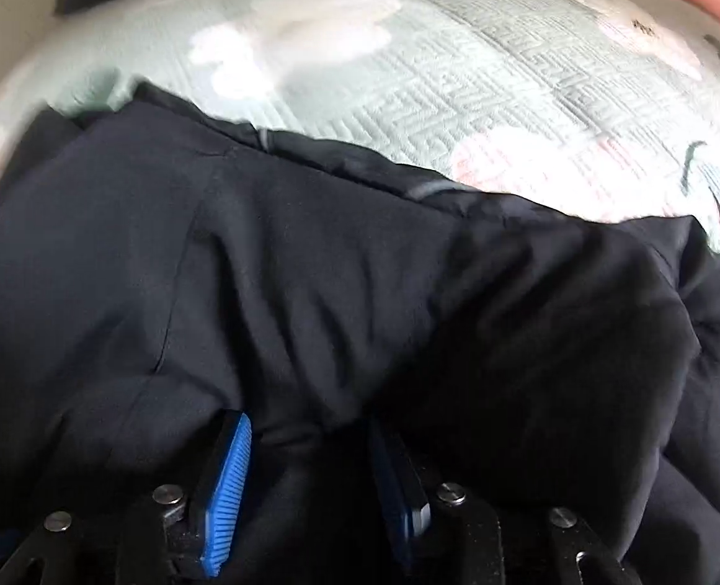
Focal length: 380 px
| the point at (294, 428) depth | 14.7 centimeters. |
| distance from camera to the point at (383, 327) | 15.9 centimeters. |
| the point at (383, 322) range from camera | 15.9 centimeters. |
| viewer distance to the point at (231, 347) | 15.1 centimeters. |
